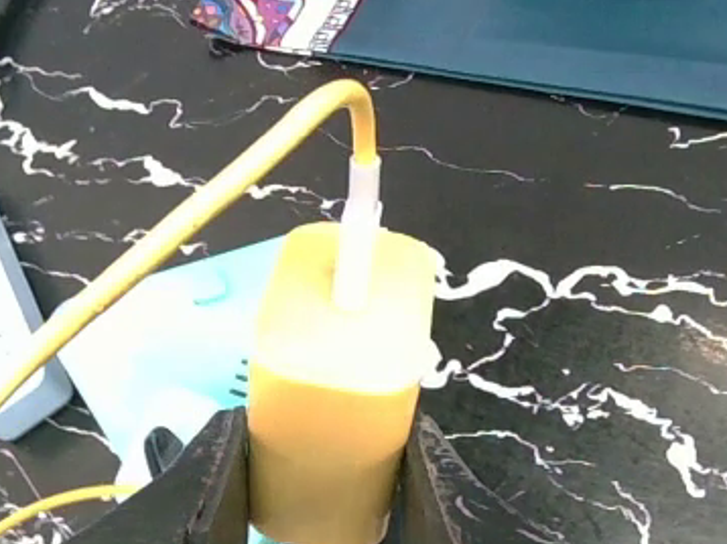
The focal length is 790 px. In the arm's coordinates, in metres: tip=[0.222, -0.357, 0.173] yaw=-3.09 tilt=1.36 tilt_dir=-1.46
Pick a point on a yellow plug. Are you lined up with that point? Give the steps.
Yellow plug: at (336, 370)
Where the gripper would land if lowered vertically: (331, 440)
Error right in the picture: about 0.011 m
Error up in the picture: about -0.003 m
Picture right, in the arm's axes = (cos(yaw), sin(yaw)) = (cos(-3.09), sin(-3.09)) = (-0.999, -0.052)
Picture up, in the arm's axes = (-sin(yaw), cos(yaw)) = (0.052, -0.999)
Move = error right * picture right + error up * picture up = 0.011 * (-0.999, -0.052) + (-0.003) * (0.052, -0.999) = (-0.011, 0.002) m
Target = tip + move = (0.222, -0.357) + (-0.011, 0.002) = (0.211, -0.355) m
Distance to move = sqrt((-0.011)^2 + 0.002^2) = 0.011 m
Lined up (within 0.02 m)? 0.011 < 0.02, so yes
